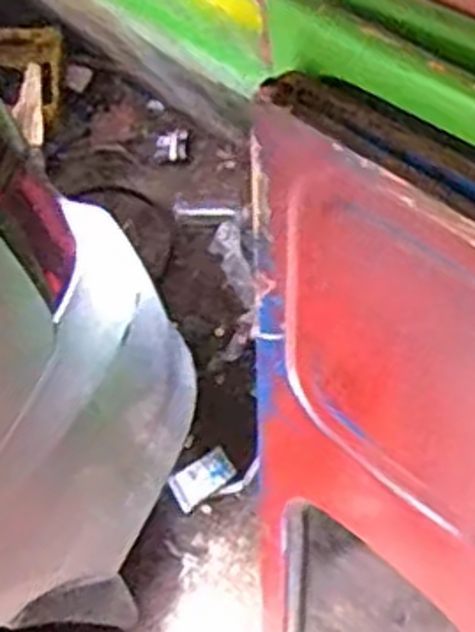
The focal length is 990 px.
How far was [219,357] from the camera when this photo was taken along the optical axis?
6.003 ft

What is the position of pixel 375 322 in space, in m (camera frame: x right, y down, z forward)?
(0.114, 0.005, 0.820)

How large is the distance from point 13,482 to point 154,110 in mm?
1125

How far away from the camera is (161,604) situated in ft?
5.439

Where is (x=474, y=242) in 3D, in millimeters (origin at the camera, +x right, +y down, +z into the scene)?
(161, -50, 663)

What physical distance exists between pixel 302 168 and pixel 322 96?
0.061 m

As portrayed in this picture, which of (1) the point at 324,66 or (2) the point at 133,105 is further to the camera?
(2) the point at 133,105

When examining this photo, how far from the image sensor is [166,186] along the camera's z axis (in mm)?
2054

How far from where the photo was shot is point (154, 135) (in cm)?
208.6

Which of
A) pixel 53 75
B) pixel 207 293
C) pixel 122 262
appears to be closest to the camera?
pixel 122 262

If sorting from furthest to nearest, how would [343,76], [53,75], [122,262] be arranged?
[53,75]
[122,262]
[343,76]

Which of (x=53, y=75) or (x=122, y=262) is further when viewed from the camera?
(x=53, y=75)

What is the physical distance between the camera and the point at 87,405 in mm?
1184

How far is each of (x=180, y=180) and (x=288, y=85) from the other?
1278 mm

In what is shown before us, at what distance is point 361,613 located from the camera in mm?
1715

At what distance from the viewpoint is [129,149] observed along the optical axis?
6.897 ft

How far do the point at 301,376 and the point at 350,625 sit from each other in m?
0.911

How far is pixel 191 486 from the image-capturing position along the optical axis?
1.695 meters

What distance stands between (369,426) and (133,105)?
133.8 cm

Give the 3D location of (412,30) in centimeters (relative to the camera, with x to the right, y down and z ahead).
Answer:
(13.2, -21.7, 73.4)

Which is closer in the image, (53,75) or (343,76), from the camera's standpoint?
(343,76)

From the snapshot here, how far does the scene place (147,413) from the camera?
138.5 cm

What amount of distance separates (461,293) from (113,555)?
803mm
